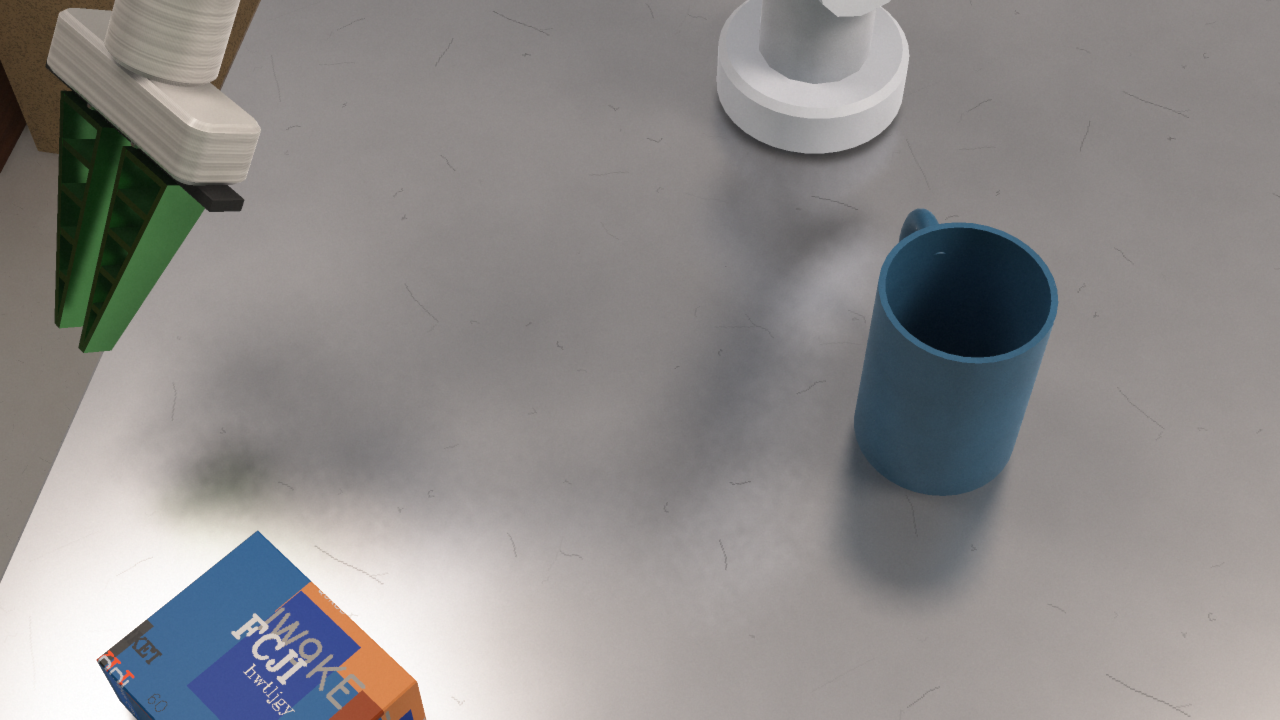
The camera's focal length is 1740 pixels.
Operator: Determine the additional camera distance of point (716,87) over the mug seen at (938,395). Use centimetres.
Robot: 21.9 centimetres more distance.
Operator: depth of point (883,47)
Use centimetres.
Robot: Approximately 94.3 centimetres.
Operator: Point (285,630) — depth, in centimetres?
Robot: Roughly 73.1 centimetres.
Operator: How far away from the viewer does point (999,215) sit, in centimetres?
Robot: The camera is 91.9 centimetres from point (999,215).
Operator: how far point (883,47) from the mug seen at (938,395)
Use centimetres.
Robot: ~26.4 centimetres
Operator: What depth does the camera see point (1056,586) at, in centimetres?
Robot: The depth is 79.1 centimetres.
